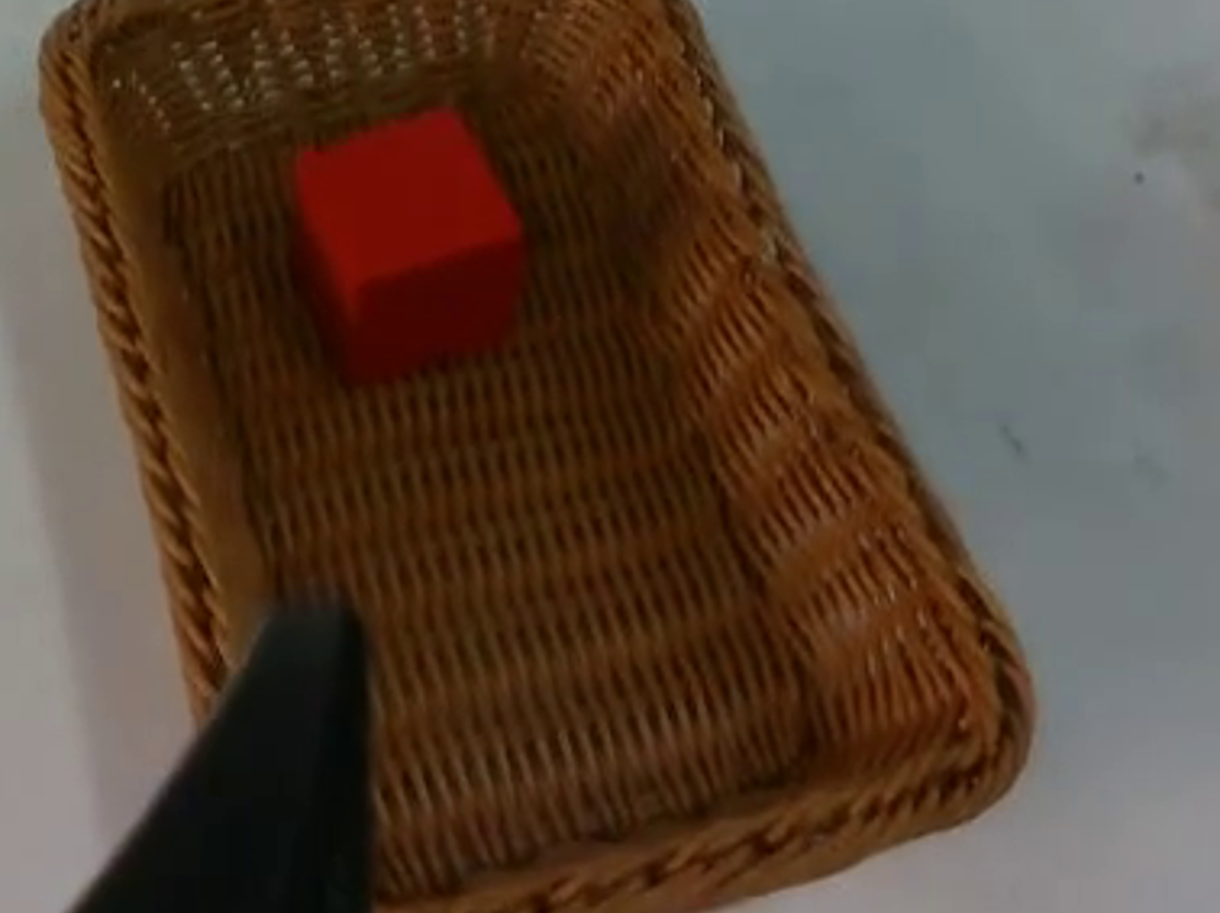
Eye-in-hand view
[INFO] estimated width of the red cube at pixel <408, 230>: 6 cm
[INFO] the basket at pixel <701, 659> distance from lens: 50 cm
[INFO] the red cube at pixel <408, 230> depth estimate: 52 cm
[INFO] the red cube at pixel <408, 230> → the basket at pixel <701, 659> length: 13 cm
